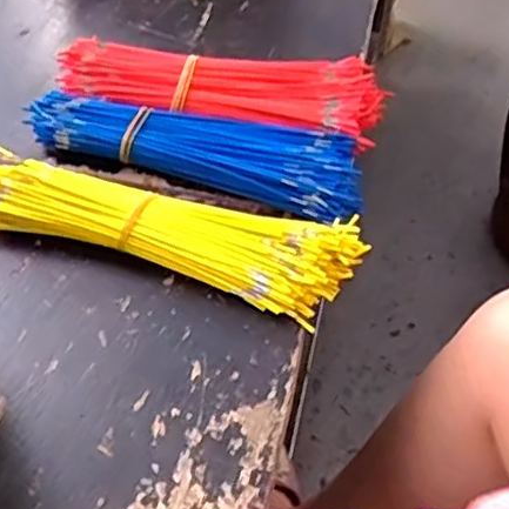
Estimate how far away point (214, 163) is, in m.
0.534
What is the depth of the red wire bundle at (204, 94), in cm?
58.7
